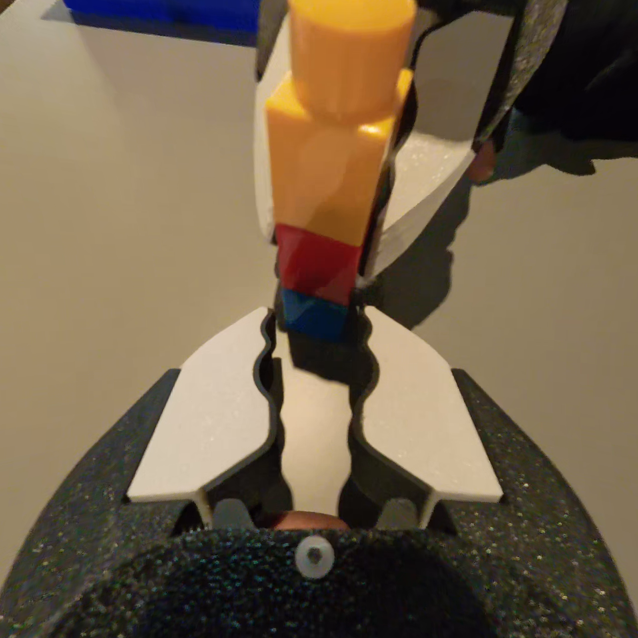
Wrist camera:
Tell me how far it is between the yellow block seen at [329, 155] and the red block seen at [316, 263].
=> About 4.0 centimeters
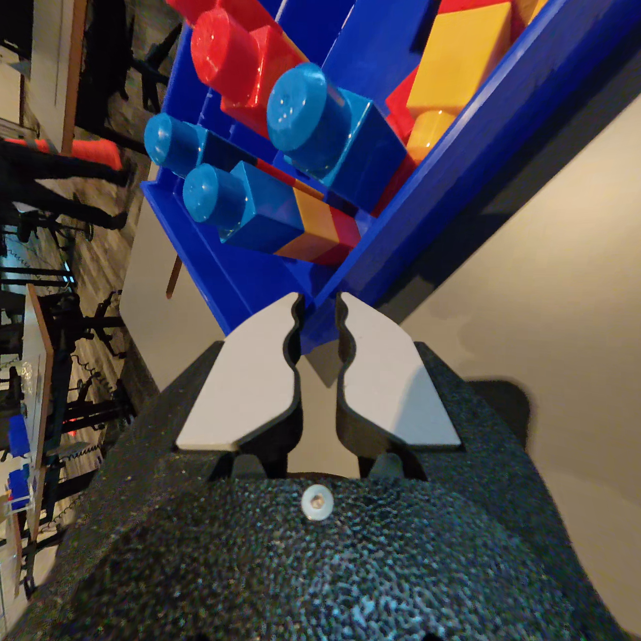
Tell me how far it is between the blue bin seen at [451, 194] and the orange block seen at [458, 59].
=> About 6.0 centimeters
